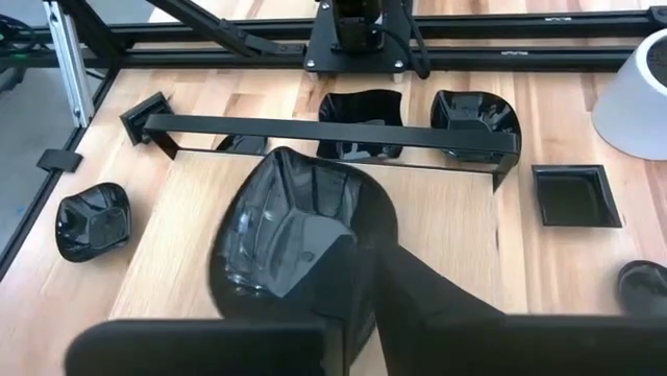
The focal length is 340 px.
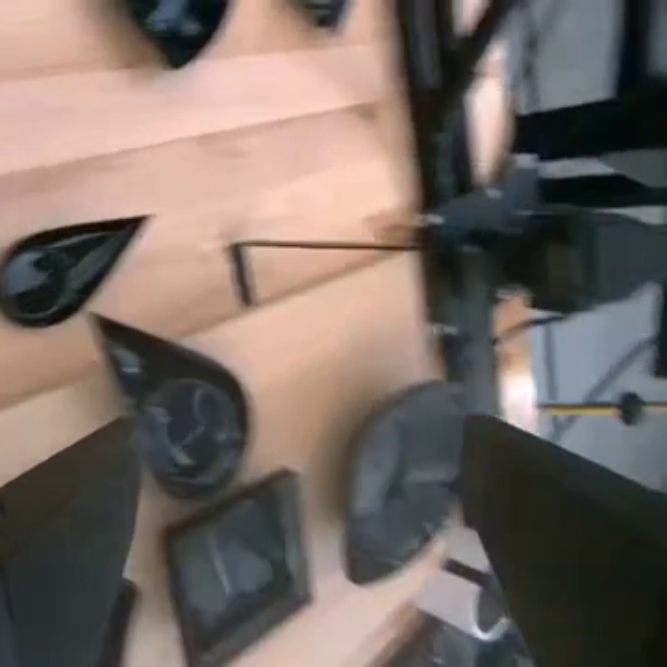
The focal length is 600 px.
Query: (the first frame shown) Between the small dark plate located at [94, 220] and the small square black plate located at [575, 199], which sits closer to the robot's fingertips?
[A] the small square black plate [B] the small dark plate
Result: [A]
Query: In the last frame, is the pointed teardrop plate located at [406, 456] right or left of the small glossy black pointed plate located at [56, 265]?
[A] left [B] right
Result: [B]
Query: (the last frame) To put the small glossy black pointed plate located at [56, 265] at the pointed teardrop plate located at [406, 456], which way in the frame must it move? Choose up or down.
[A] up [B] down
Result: [B]
